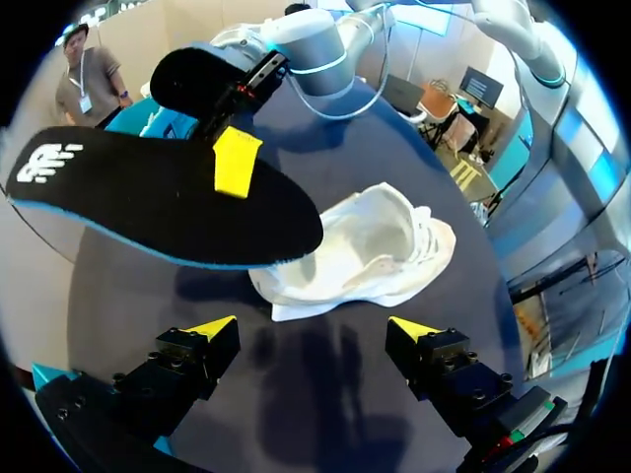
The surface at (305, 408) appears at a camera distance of 196 mm.
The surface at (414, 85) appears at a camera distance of 1007 mm.
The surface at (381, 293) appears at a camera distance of 227 mm.
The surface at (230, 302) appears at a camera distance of 259 mm.
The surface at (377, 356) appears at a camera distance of 232 mm.
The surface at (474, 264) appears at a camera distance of 299 mm.
